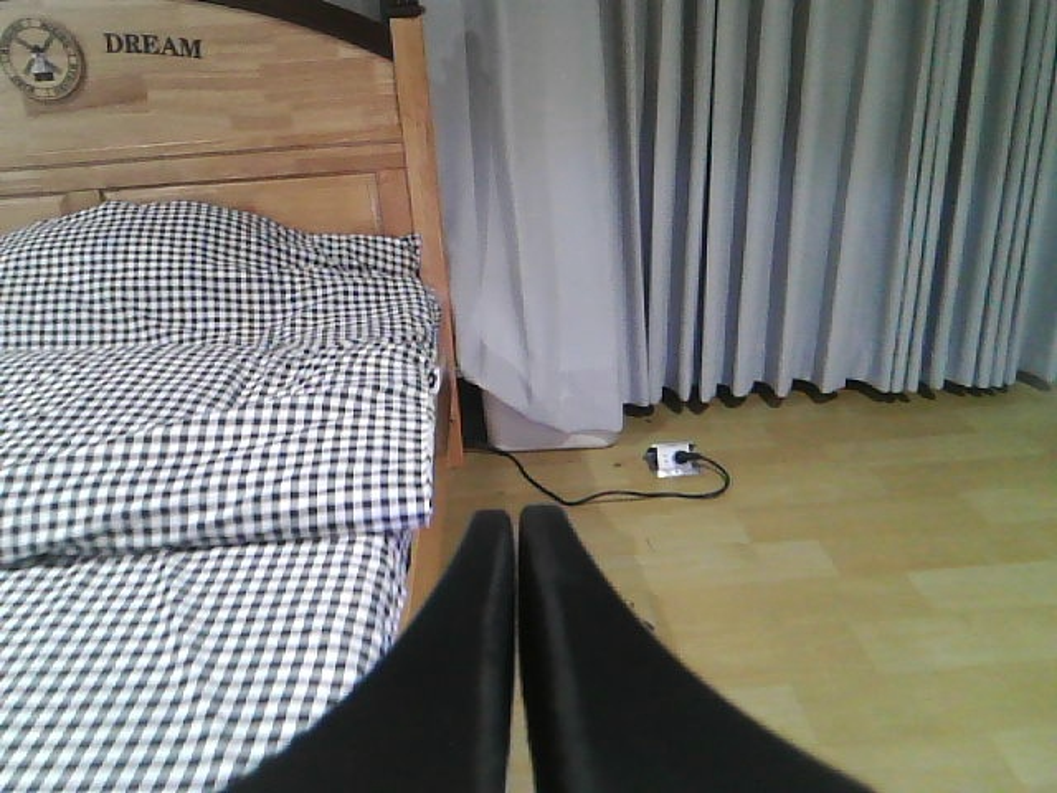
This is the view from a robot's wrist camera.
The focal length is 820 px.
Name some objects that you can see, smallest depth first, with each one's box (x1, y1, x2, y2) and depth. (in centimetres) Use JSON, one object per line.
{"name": "black white checkered blanket", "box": [0, 203, 439, 791], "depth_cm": 99.6}
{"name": "wooden bed", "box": [0, 0, 462, 615], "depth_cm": 168.5}
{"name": "white power strip", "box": [644, 441, 700, 477], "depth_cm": 196.6}
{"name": "white curtain", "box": [426, 0, 1057, 431], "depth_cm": 200.4}

